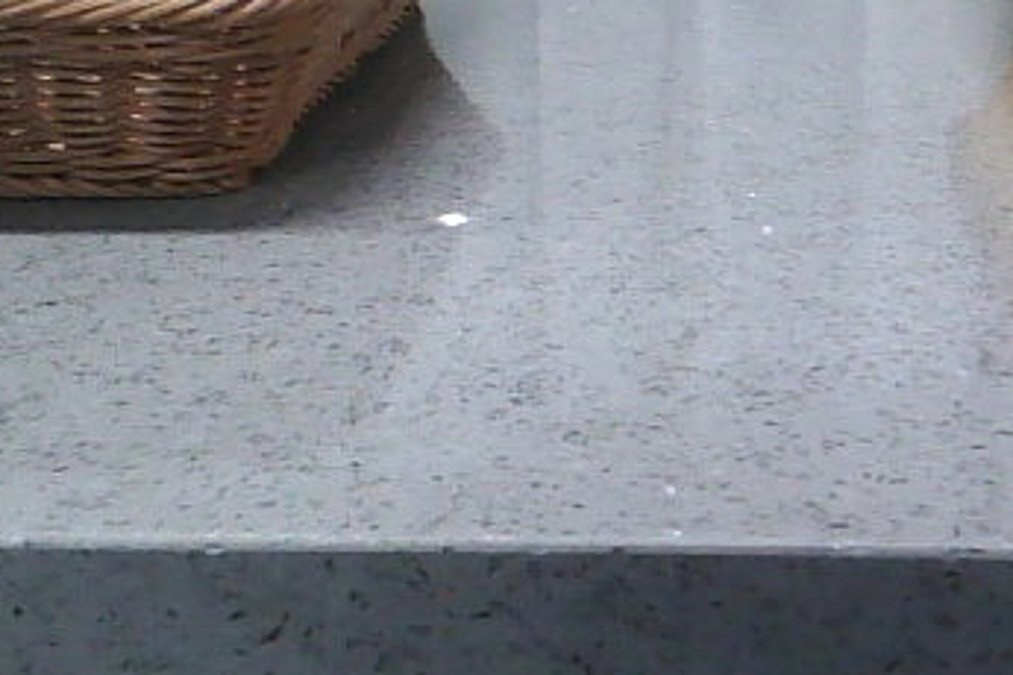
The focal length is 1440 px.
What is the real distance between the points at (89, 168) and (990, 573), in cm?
28.0
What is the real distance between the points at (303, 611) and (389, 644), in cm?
1.6
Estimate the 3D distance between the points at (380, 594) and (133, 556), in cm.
4.4
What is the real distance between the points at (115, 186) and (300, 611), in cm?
19.8
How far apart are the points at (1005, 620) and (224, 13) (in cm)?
23.9
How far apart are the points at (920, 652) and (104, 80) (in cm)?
25.8
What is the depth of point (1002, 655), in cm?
25.8
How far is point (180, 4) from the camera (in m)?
0.35
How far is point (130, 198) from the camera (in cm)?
40.7
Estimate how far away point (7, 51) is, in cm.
36.2
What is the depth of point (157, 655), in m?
0.26
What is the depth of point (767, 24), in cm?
86.0
